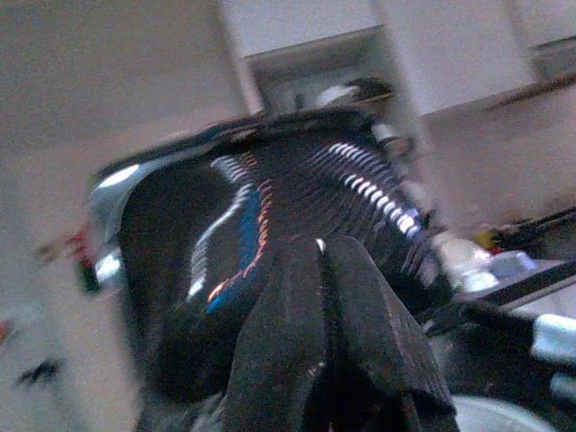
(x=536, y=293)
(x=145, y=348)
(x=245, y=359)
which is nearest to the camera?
(x=245, y=359)

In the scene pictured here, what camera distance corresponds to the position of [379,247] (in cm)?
50.0

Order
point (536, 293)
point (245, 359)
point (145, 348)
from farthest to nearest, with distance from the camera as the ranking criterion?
point (536, 293) → point (145, 348) → point (245, 359)

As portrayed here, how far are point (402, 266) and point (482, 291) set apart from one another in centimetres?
57.4

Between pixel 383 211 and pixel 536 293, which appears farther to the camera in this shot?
pixel 536 293

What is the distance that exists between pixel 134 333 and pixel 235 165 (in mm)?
246

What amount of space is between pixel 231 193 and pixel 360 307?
0.43m

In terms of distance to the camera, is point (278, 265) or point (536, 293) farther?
point (536, 293)

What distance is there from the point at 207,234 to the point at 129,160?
147 millimetres

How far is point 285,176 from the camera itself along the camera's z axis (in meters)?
0.50

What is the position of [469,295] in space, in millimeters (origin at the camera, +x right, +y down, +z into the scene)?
(470, 206, 960)

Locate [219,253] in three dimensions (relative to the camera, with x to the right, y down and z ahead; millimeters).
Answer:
(-89, 44, 450)

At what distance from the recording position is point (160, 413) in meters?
0.41

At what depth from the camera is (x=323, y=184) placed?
1.670 ft

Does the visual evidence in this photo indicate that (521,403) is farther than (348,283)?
Yes

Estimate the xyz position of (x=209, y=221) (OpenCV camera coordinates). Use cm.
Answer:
(-10.5, 0.5, 46.7)

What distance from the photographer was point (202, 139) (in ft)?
1.62

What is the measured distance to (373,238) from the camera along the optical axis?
0.50m

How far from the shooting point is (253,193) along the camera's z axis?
0.49 metres

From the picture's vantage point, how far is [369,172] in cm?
52.8

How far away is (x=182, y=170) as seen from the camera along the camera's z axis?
0.49m

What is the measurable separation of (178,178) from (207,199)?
4.9 centimetres

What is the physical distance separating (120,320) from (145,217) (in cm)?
12.9
